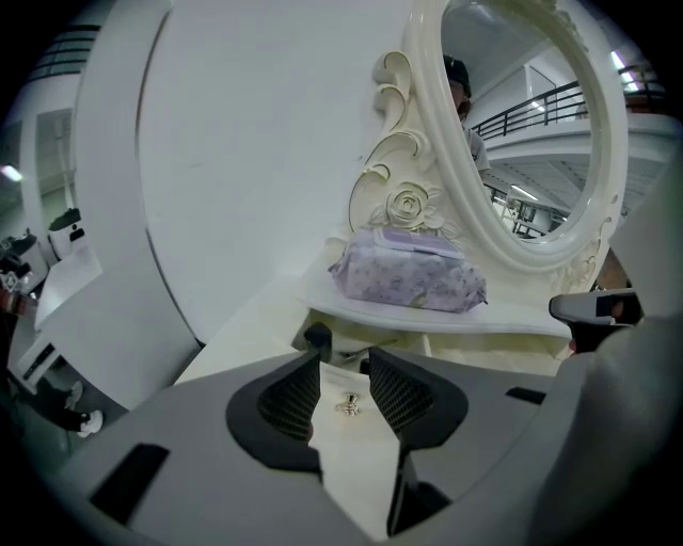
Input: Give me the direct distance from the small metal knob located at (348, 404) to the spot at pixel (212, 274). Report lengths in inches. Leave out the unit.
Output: 19.6
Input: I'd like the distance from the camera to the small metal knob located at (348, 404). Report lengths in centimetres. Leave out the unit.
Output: 12.4
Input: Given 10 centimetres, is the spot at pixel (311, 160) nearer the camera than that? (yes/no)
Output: No
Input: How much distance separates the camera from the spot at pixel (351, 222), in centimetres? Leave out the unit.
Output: 24.1
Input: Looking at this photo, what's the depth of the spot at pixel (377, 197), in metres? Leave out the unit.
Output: 0.215
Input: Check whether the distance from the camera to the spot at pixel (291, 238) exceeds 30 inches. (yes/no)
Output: No
